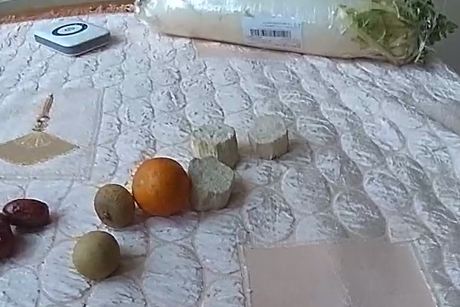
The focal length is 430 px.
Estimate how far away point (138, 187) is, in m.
0.25
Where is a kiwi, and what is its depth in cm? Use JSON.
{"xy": [95, 258], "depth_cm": 21.6}
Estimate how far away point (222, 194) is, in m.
0.26
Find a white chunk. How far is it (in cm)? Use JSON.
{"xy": [213, 179], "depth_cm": 25.8}
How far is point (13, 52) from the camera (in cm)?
46.6
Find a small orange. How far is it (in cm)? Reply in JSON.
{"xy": [162, 185], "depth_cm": 24.1}
